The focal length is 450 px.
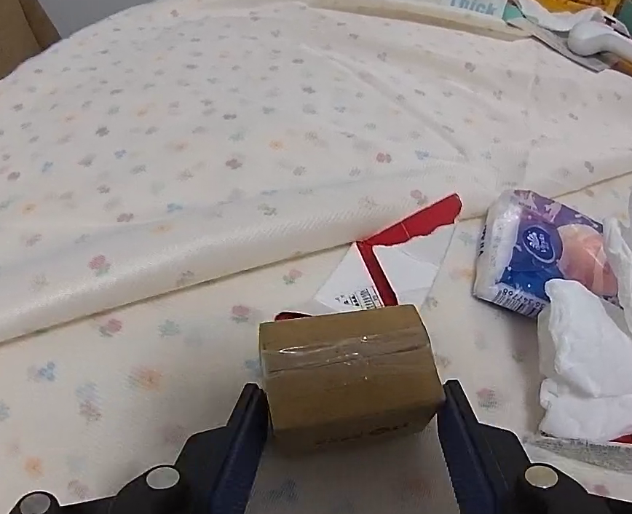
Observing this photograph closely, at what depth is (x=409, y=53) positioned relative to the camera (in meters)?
0.304

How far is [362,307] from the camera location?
15.7 centimetres

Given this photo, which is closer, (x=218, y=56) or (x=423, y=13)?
(x=218, y=56)

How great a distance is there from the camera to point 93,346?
0.454ft

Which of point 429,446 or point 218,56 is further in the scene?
point 218,56

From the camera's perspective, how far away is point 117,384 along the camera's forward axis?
0.131 metres

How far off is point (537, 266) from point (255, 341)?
0.353 feet

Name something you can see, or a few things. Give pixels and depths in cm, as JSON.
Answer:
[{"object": "torn red-and-white wrapper", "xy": [401, 266], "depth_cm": 16.1}, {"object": "small taped cardboard box", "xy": [346, 381], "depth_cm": 11.0}, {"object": "blue tissue packet", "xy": [532, 255], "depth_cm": 15.8}]

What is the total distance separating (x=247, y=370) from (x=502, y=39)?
1.361ft

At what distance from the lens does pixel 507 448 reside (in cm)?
8.5

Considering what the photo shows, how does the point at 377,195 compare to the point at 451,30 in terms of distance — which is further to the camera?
the point at 451,30

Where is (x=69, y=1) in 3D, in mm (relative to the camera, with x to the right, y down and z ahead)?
(-786, -807, 1083)

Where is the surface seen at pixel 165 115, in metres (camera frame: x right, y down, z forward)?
(-0.086, -0.080, 0.236)

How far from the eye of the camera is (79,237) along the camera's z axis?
16.9 cm

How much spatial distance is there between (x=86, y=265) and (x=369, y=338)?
9.9 centimetres

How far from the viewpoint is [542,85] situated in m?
0.296

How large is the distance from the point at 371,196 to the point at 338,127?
0.243 ft

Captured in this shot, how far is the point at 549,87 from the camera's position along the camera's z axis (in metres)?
0.297
